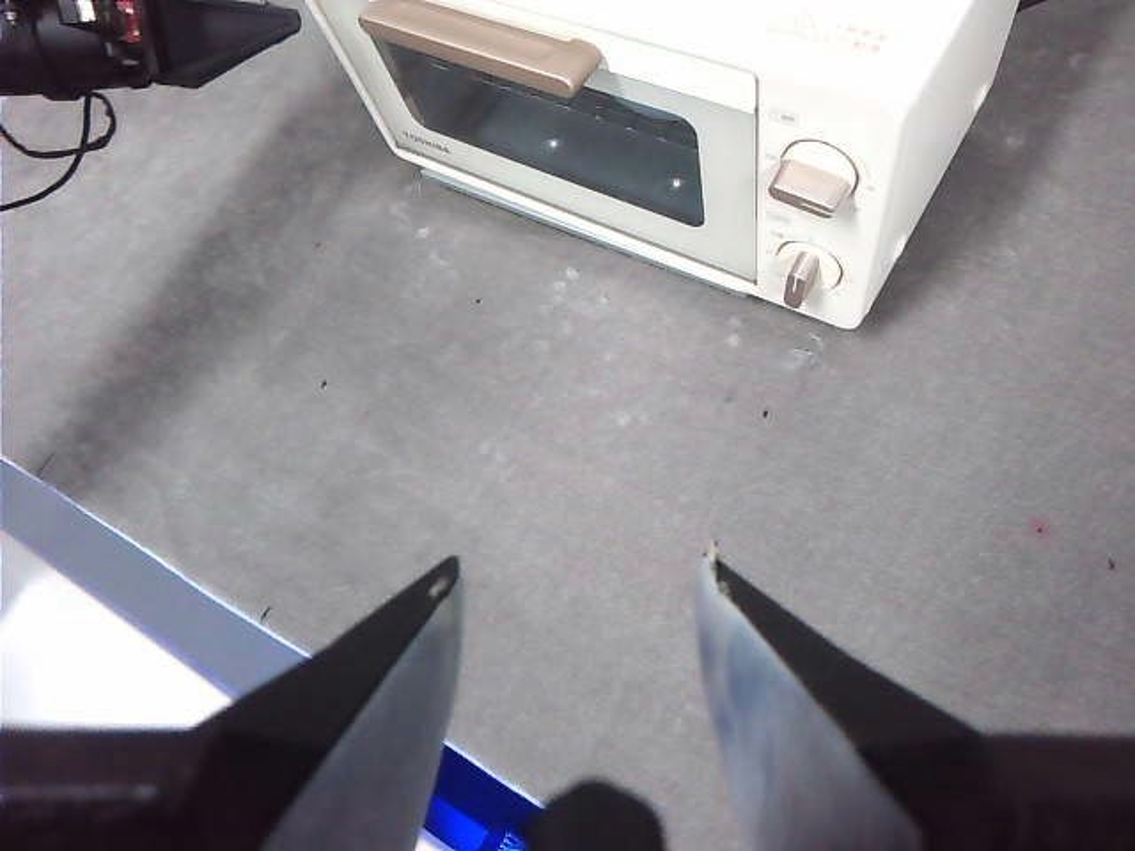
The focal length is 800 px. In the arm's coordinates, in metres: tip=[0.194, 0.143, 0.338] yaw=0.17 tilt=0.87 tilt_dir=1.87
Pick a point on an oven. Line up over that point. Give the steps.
Oven: at (852, 91)
Where the gripper would land: (667, 763)
Error right in the picture ≈ 0.092 m
Error up in the picture ≈ 0.231 m
Picture right, in the arm's axes = (cos(yaw), sin(yaw)) = (cos(0.17), sin(0.17)) = (0.986, 0.169)
Picture up, in the arm's axes = (-sin(yaw), cos(yaw)) = (-0.169, 0.986)
Move = error right × picture right + error up × picture up = 0.092 × (0.986, 0.169) + 0.231 × (-0.169, 0.986) = (0.052, 0.243) m
New position = tip + move = (0.194, 0.143) + (0.052, 0.243) = (0.246, 0.386) m
Length of the move = √(0.052² + 0.243²) = 0.249 m
Lined up to begin with (within 0.02 m)? 0.249 ≥ 0.02, so no
